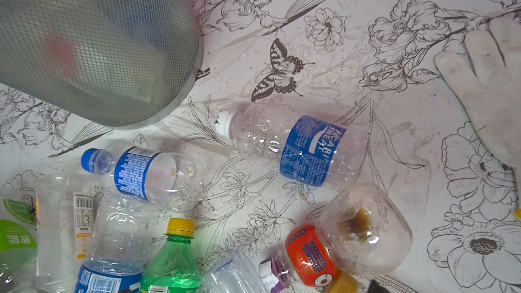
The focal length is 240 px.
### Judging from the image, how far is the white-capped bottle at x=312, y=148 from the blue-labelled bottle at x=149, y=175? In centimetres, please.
17.3 cm

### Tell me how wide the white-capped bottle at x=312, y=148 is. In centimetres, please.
5.9 cm

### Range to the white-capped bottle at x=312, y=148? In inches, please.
9.0 in

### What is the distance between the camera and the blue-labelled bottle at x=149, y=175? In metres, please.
0.258 m

